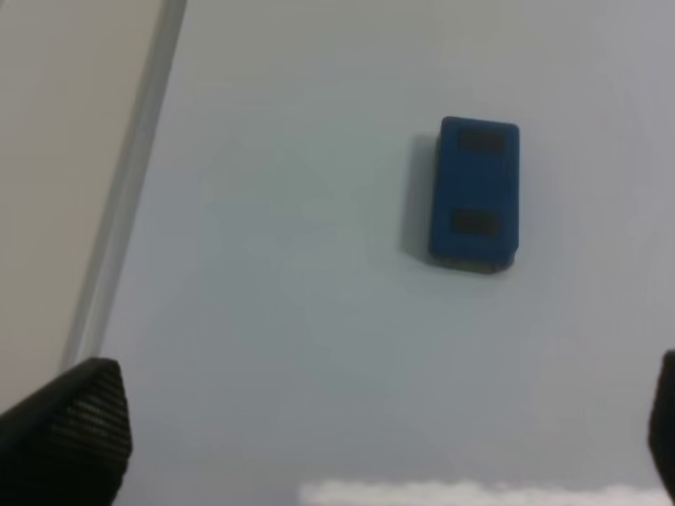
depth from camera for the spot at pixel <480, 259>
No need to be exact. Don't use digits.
forty-two centimetres

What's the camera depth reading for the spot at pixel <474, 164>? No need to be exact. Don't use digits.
forty-four centimetres

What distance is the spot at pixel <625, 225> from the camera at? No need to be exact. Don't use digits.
forty-four centimetres

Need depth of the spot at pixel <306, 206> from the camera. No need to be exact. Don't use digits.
forty-five centimetres

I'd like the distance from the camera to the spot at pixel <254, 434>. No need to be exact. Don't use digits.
thirty-eight centimetres

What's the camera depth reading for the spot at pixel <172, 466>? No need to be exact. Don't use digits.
thirty-seven centimetres

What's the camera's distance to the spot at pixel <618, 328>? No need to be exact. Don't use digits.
forty-one centimetres

